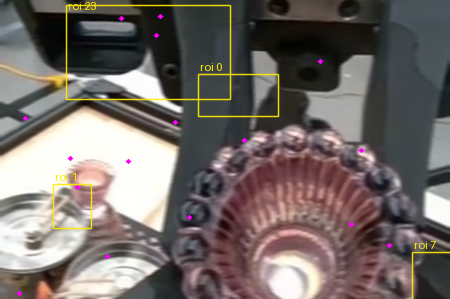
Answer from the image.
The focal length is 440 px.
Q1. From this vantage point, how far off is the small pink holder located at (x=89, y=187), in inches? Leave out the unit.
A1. 13.4

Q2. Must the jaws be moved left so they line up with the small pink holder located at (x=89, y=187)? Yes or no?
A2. yes

